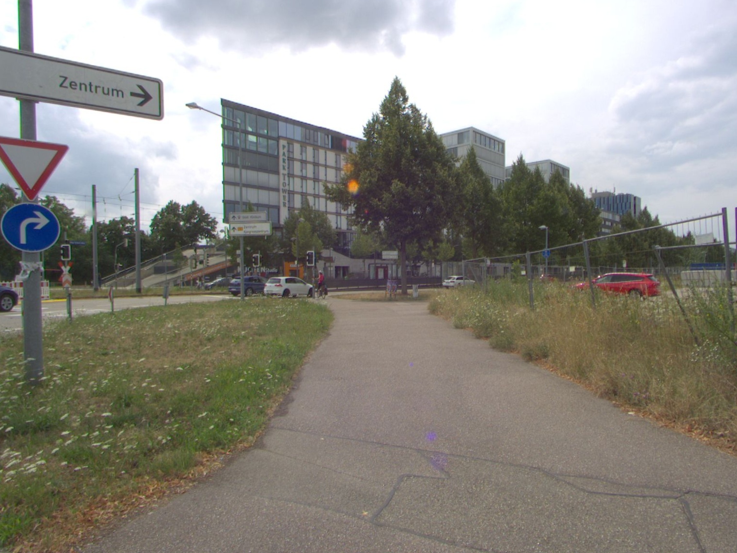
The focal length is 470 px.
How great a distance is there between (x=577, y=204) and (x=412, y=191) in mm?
30089

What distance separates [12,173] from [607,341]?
811 centimetres

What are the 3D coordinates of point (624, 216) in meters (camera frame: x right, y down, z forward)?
(42.73, -9.70, 78.03)

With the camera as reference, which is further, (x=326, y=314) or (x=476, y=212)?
(x=476, y=212)

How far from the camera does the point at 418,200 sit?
29716 millimetres

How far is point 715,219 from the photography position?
5.02m

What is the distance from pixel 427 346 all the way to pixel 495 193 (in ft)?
112

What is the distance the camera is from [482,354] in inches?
336

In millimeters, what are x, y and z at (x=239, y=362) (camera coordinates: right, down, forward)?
(-2051, 1316, 7654)

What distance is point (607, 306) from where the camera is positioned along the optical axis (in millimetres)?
7603

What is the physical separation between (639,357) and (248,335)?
7474 millimetres

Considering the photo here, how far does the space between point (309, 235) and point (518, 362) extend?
51.0 m

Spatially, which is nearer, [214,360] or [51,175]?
[51,175]

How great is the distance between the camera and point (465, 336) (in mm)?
11095

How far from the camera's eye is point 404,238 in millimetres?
31090

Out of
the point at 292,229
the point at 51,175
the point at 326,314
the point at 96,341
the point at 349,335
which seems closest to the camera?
the point at 51,175

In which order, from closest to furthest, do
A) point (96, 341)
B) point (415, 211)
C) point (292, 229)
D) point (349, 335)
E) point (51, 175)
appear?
point (51, 175)
point (96, 341)
point (349, 335)
point (415, 211)
point (292, 229)

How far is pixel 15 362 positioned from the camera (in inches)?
274

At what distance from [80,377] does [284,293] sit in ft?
86.5

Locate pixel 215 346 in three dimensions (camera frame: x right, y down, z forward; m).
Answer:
(-2.99, 1.31, 9.40)

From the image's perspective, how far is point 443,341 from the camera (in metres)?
10.4

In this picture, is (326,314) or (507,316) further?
(326,314)

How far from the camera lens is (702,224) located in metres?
5.10
